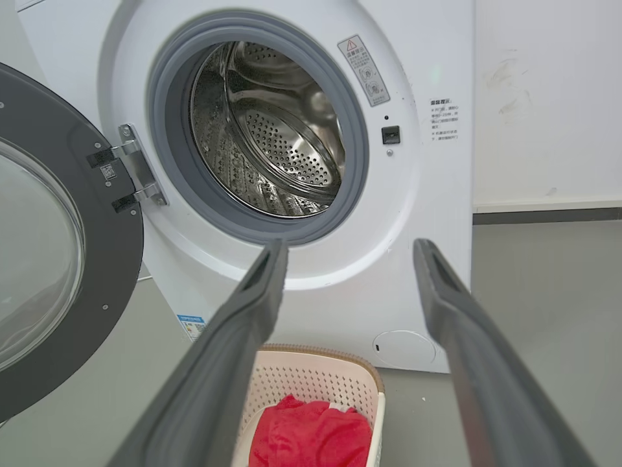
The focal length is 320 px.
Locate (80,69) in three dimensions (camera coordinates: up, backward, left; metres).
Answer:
(0.237, -0.481, 0.332)

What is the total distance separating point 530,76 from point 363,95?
678 mm

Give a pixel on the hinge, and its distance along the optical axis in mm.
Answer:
(136, 168), 549 mm

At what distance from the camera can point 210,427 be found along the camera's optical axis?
60mm

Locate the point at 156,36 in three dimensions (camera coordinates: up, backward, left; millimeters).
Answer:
(262, -438, 205)

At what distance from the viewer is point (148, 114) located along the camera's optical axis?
509mm

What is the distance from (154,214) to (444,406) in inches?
25.07

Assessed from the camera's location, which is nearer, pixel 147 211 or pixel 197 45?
pixel 197 45

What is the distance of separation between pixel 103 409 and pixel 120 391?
0.158ft

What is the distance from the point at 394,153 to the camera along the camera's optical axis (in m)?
0.414

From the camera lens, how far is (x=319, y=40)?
0.374 metres

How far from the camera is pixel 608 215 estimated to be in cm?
87.0

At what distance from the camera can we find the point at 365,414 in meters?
0.556

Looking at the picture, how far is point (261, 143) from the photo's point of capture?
89.1 cm

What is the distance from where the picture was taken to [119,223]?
531mm

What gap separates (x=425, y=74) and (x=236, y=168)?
0.599m

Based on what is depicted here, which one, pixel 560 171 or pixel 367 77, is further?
pixel 560 171

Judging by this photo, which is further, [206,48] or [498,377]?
[206,48]
